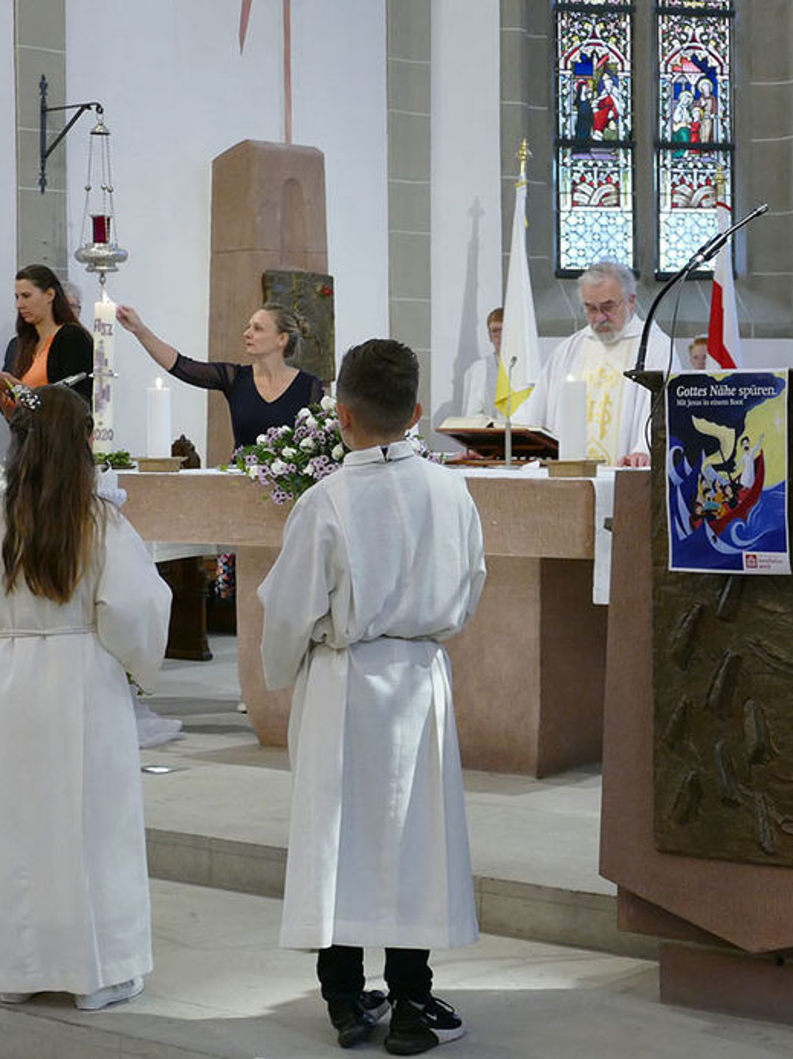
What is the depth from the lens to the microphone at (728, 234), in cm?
394.1
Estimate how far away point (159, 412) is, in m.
6.730
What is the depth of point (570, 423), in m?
6.156
